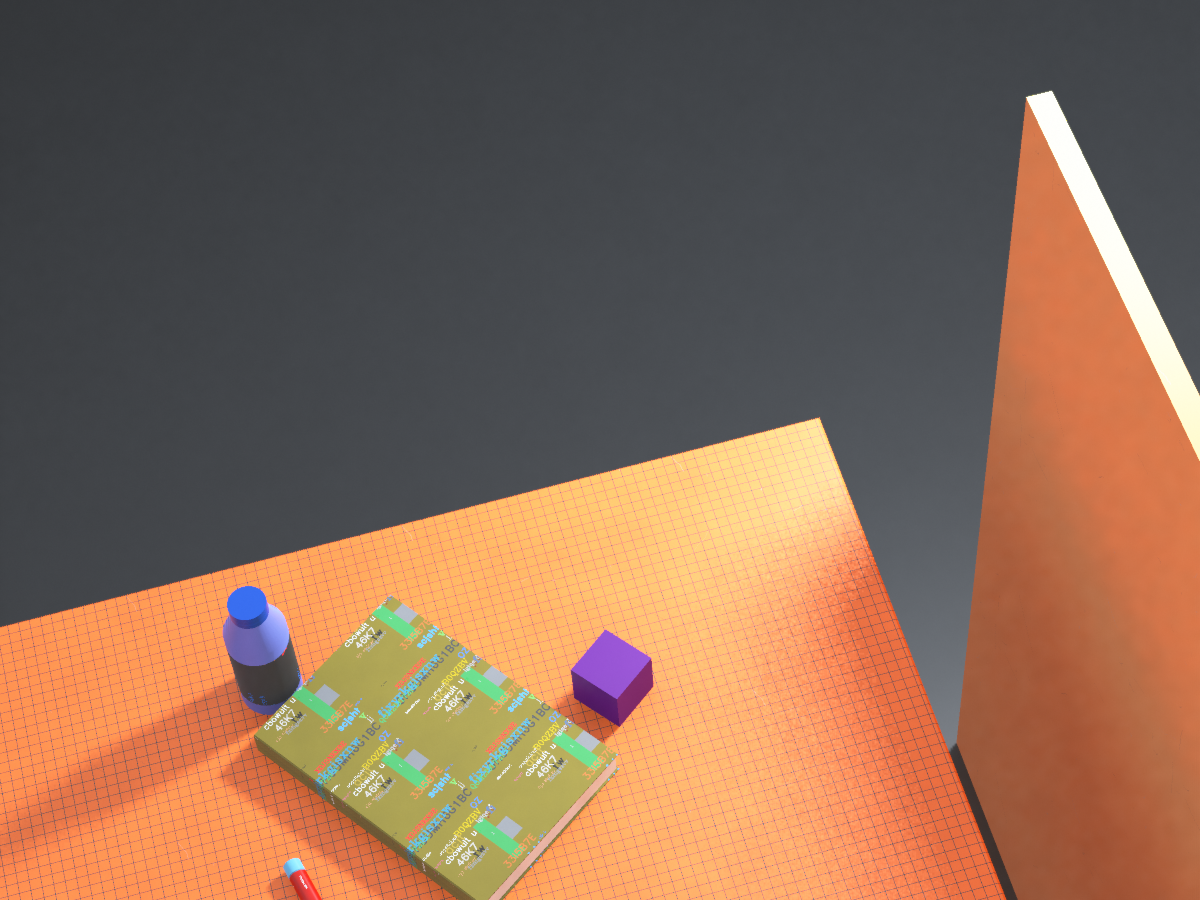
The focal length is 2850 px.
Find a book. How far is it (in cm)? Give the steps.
Location: (437, 754)
Edge pixels: (321, 665), (555, 839)
Apparent size = sqrt((555 - 321)**2 + (839 - 665)**2) = 292 px
Actual size ~ 23.6 cm
Distance from the camera = focal length * actual size / apparent size = 2850 * 23.6 / 292 = 230.3 cm
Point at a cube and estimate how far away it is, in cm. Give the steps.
Location: (612, 678)
Edge pixels: (588, 706), (636, 649)
Apparent size = sqrt((636 - 588)**2 + (706 - 649)**2) = 75 px
Actual size ~ 6.0 cm
Distance from the camera = focal length * actual size / apparent size = 2850 * 6.0 / 75 = 228.0 cm
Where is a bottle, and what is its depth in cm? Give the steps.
Location: (260, 651)
Edge pixels: (230, 658), (291, 640)
Apparent size = sqrt((291 - 230)**2 + (658 - 640)**2) = 64 px
Actual size ~ 4.8 cm
Distance from the camera = focal length * actual size / apparent size = 2850 * 4.8 / 64 = 213.8 cm
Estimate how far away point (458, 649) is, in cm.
223.3
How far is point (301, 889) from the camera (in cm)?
213.6
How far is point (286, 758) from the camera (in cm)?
218.7
